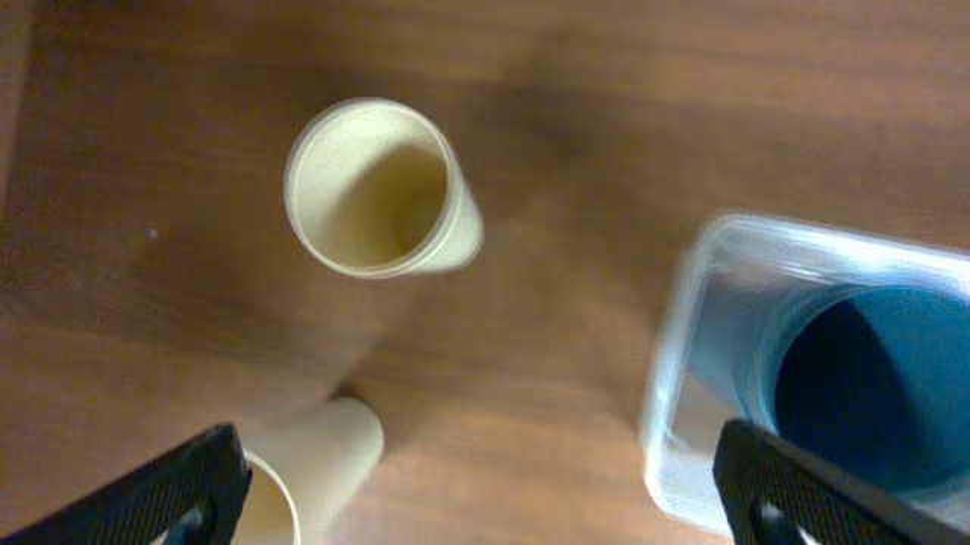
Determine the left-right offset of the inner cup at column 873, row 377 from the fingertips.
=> right 0.193 m
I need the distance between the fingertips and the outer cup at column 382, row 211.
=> 0.309 m
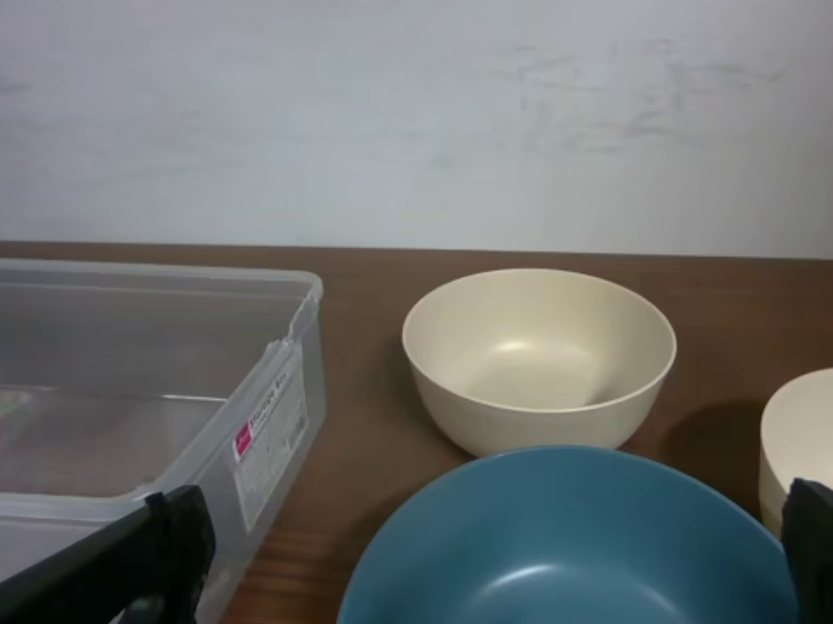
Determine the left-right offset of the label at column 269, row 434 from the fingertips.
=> left 0.110 m
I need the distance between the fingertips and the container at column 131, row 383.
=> 0.398 m
